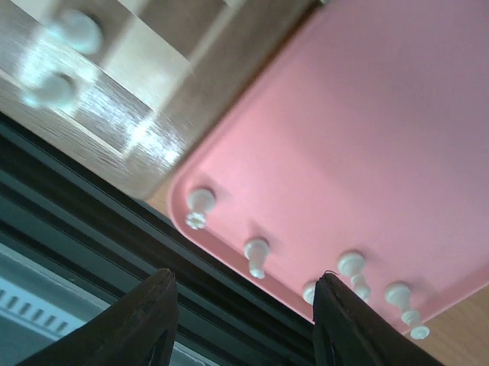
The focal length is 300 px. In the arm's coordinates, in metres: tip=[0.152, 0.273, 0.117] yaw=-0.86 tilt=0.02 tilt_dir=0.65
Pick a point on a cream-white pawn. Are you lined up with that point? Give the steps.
Cream-white pawn: at (75, 30)
Going straight down, the gripper lands at: (249, 167)
Offset right in the picture ≈ -0.080 m
Offset up in the picture ≈ 0.078 m
Picture right, in the arm's axes = (cos(yaw), sin(yaw)) = (cos(-0.86), sin(-0.86)) = (0.652, -0.758)
Picture up, in the arm's axes = (-sin(yaw), cos(yaw)) = (0.758, 0.652)
Move = offset right · picture right + offset up · picture up = -0.080 · (0.652, -0.758) + 0.078 · (0.758, 0.652) = (0.007, 0.111) m
Goal = tip + move = (0.152, 0.273) + (0.007, 0.111) = (0.159, 0.384) m
Distance to move = √(0.007² + 0.111²) = 0.111 m
Lined up (within 0.02 m)? 0.111 ≥ 0.02, so no
